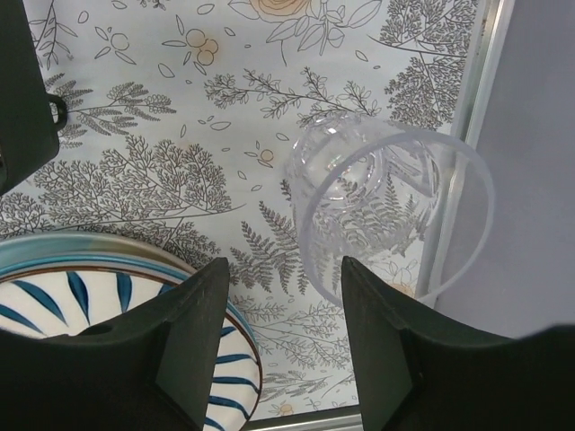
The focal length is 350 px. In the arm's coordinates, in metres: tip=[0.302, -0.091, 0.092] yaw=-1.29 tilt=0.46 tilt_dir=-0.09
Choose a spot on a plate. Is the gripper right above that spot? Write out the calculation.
Plate: at (57, 301)
Spot straight below the gripper: (263, 193)
Gap right in the image: about -0.123 m
Gap up in the image: about -0.047 m
Image right, in the arm's axes = (cos(yaw), sin(yaw)) = (cos(-1.29), sin(-1.29)) = (0.277, -0.961)
Image up, in the arm's axes = (-sin(yaw), cos(yaw)) = (0.961, 0.277)
Move = gap right * image right + gap up * image up = -0.123 * (0.277, -0.961) + (-0.047) * (0.961, 0.277) = (-0.079, 0.105) m
Target = tip + move = (0.302, -0.091) + (-0.079, 0.105) = (0.223, 0.014) m
Length of the move = sqrt((-0.079)^2 + 0.105^2) = 0.131 m
Lined up (within 0.02 m)? 0.131 >= 0.02, so no
